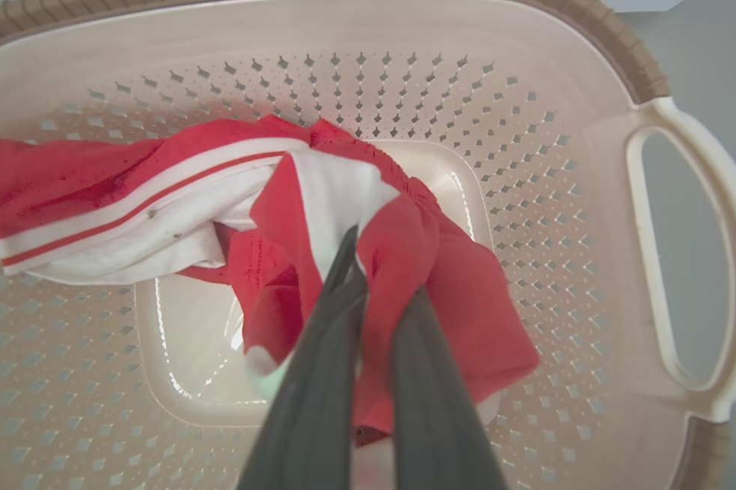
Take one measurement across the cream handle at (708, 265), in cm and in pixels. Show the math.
Actual size ≈ 9.8 cm
Endpoints: (680, 111), (733, 402)
Size in pixels = sqrt((733 - 680)^2 + (402 - 111)^2) = 296 px
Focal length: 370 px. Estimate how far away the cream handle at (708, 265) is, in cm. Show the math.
Distance from the camera = focal length * actual size / size in pixels = 370 * 9.8 / 296 = 12.3 cm
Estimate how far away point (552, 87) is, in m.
0.163
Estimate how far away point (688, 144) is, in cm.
12.1
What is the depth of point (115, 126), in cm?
19.2
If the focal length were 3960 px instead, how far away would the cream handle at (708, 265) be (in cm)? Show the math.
Distance from the camera = focal length * actual size / size in pixels = 3960 * 9.8 / 296 = 131.1 cm
